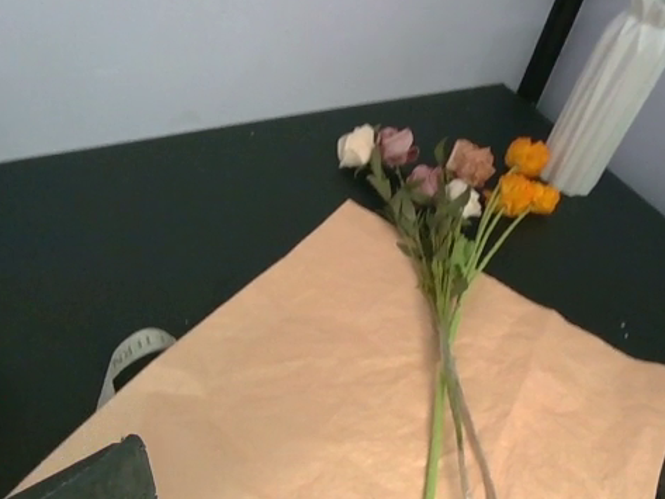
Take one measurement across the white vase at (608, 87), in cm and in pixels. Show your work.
True size ≈ 7.6 cm
Edges: (582, 73), (641, 106)
Apparent size = sqrt((641 - 582)^2 + (106 - 73)^2) = 68 px
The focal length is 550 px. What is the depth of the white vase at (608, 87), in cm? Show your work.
Distance from the camera = focal length * true size / apparent size = 550 * 7.6 / 68 = 61.5 cm
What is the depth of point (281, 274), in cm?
50.9
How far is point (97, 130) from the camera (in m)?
0.56
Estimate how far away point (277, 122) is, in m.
0.67
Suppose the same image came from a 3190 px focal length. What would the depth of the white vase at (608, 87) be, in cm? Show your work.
Distance from the camera = focal length * true size / apparent size = 3190 * 7.6 / 68 = 356.5 cm
